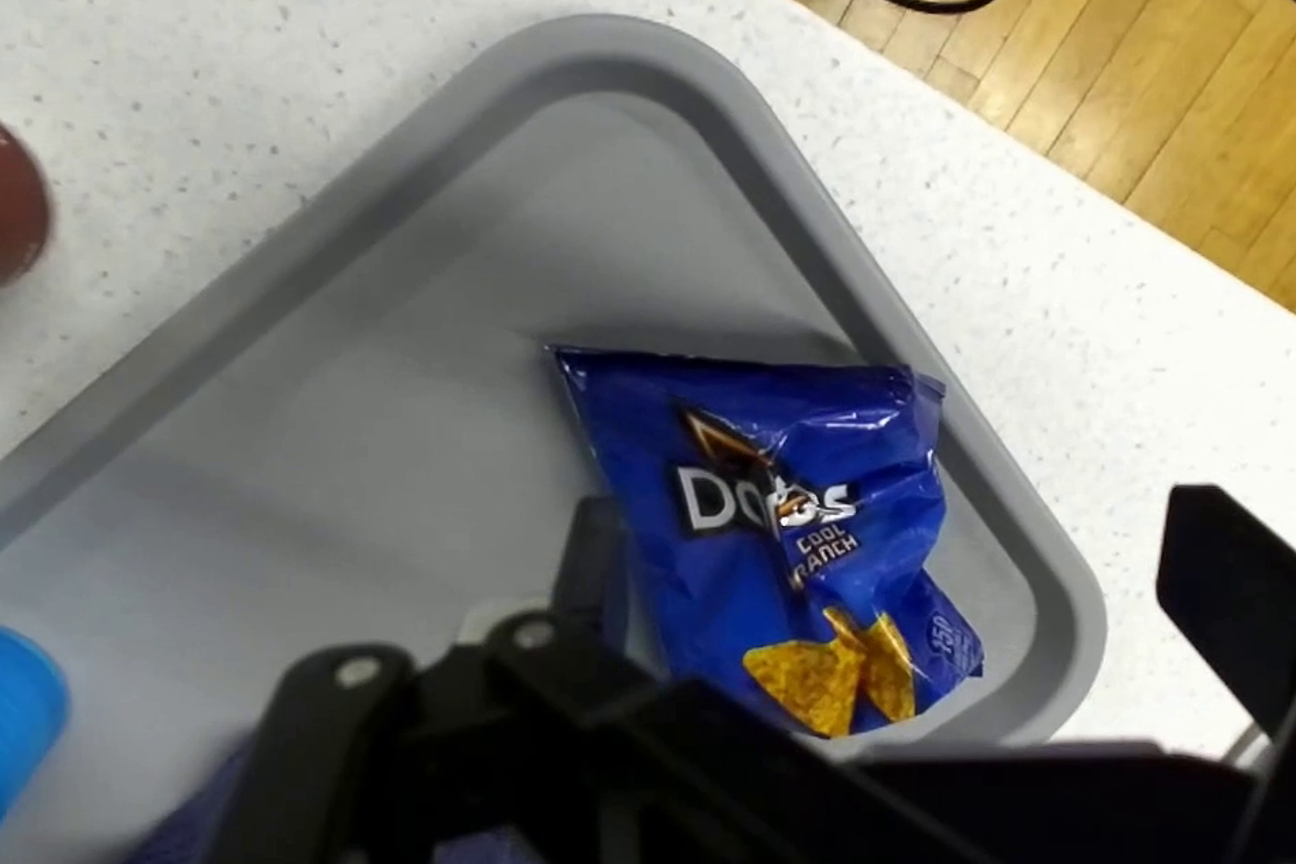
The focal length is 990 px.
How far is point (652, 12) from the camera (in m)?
0.286
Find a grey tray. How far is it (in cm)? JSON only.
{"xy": [308, 479], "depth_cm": 32.8}
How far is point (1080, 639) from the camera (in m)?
0.356
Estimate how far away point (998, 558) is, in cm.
35.7
